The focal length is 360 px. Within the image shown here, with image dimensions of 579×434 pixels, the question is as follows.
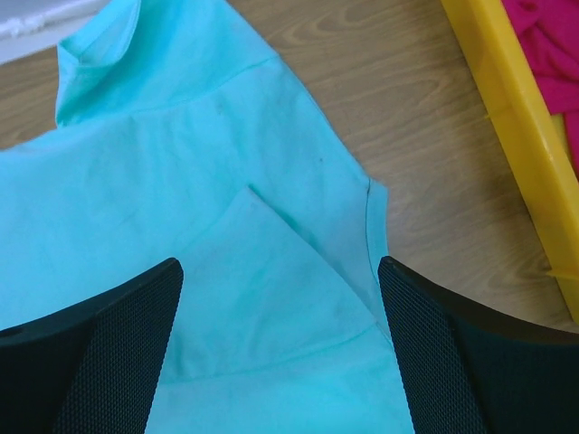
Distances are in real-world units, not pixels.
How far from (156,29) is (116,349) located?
0.879ft

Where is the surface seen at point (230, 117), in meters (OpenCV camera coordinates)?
(-0.048, -0.078, 0.274)

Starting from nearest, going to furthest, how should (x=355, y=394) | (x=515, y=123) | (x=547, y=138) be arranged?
1. (x=547, y=138)
2. (x=515, y=123)
3. (x=355, y=394)

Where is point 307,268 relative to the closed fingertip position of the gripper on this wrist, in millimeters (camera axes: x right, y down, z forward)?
(18, 19, 122)

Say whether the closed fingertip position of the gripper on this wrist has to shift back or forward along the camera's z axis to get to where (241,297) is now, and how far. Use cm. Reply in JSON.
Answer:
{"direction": "forward", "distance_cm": 12.2}

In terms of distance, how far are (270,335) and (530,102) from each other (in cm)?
23.3

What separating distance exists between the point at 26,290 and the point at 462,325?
32.0 centimetres

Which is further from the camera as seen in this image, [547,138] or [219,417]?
[219,417]

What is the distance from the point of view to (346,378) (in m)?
0.267

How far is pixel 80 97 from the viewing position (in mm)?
269

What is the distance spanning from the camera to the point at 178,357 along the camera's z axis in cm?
27.0

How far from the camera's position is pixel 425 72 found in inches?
10.94

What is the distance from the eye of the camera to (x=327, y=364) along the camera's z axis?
26.8cm

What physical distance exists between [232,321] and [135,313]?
0.173 meters

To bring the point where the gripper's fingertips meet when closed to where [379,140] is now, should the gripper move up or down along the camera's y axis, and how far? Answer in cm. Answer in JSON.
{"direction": "up", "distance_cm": 8.1}

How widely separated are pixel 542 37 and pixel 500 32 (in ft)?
0.241

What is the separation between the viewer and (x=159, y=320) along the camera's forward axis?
124 mm

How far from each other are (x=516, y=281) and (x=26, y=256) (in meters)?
0.382

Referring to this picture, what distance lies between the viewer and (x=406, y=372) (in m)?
0.116

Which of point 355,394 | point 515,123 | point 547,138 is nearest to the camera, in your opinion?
point 547,138

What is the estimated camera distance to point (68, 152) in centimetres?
28.2

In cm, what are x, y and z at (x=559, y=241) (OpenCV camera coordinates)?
(18.3, 1.6, 24.0)

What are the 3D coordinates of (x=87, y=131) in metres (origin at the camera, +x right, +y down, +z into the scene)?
(-0.163, -0.070, 0.280)

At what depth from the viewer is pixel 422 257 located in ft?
0.888

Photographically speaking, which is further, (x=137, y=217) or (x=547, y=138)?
(x=137, y=217)

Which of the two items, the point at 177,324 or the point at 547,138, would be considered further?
the point at 177,324

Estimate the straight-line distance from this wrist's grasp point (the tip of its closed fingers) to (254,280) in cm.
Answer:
12.8
